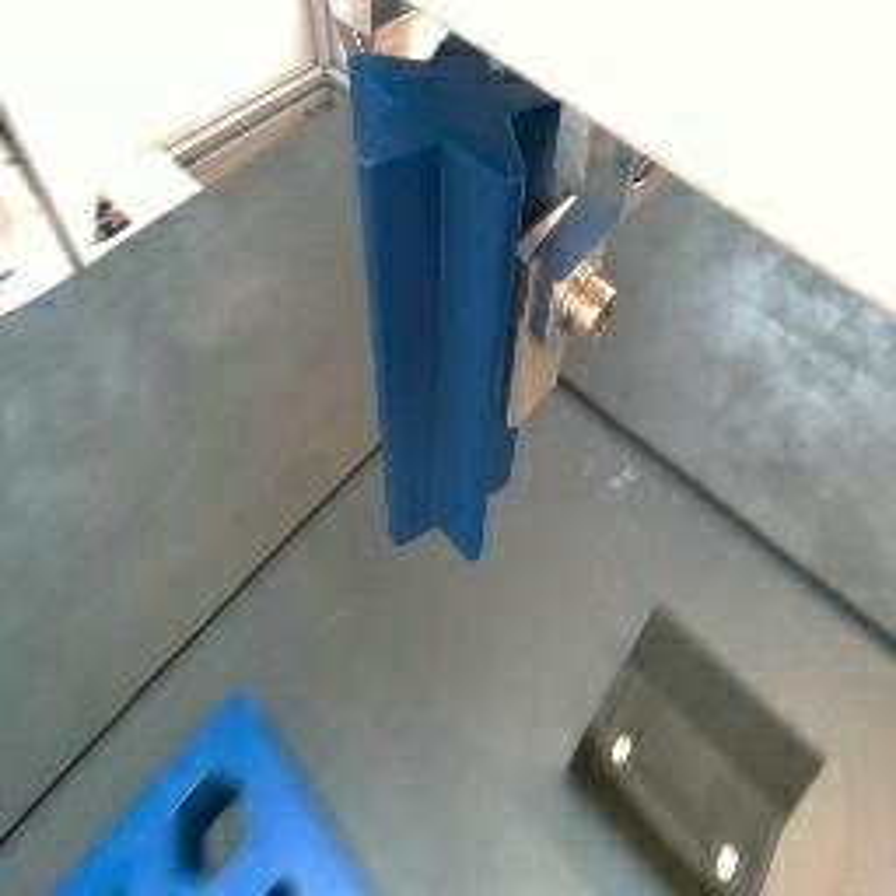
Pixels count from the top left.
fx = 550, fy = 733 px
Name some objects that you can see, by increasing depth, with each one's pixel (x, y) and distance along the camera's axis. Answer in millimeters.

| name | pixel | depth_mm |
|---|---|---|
| blue board with holes | [453, 152] | 92 |
| blue board with holes | [288, 848] | 307 |
| grey metal angle bracket | [698, 757] | 370 |

